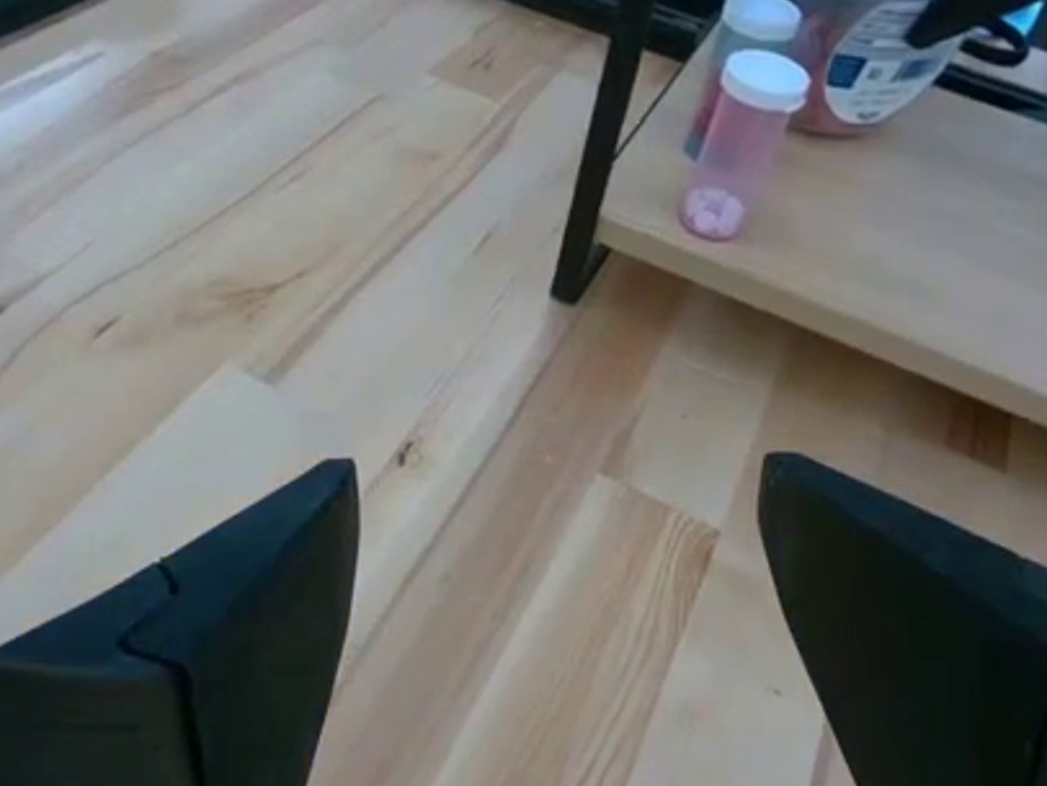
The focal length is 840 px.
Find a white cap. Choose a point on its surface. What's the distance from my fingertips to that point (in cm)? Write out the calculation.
Where the fingertips would meet: at (560, 494), depth: about 11.0 cm
White cap: at (764, 78), depth: about 25.9 cm
Ahead = object depth - fingertip depth = 25.9 - 11.0 = 14.9 cm
Right of the fingertips: about 7.7 cm
Down from the fingertips: about -10.3 cm
Straight-line distance = sqrt(ahead^2 + right^2 + down^2) = sqrt(14.9^2 + 7.7^2 + (-10.3)^2) = 19.7 cm
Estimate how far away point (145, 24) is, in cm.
44.0
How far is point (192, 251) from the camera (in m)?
0.33
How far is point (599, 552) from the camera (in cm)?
25.9
